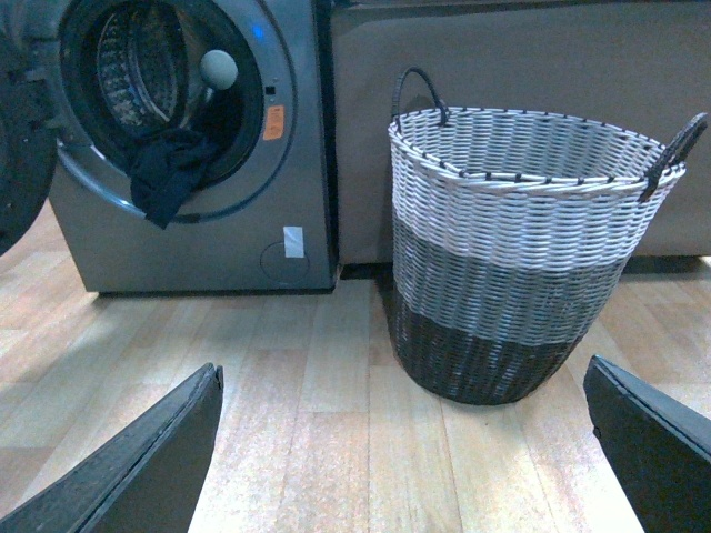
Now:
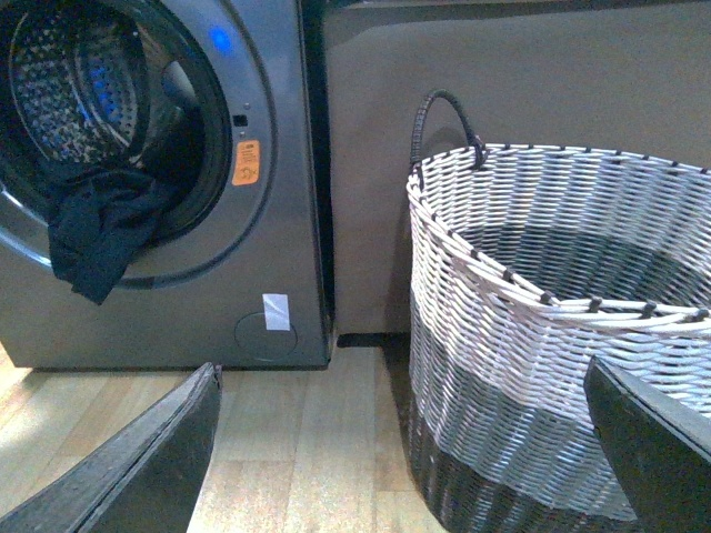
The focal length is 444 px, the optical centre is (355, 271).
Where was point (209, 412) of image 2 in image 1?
on the gripper
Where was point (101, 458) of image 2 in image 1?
on the gripper
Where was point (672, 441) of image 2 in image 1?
on the gripper
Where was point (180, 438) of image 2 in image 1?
on the gripper
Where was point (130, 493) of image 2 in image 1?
on the gripper
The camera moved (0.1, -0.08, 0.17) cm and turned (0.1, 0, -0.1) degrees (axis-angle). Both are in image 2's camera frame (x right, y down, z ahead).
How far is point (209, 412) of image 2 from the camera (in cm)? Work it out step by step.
Match in image 1: it moves with the camera, so can't triangulate
Depth ≈ 9.4 cm
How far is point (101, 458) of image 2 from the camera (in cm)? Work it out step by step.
Match in image 1: it moves with the camera, so can't triangulate
Depth ≈ 7.1 cm
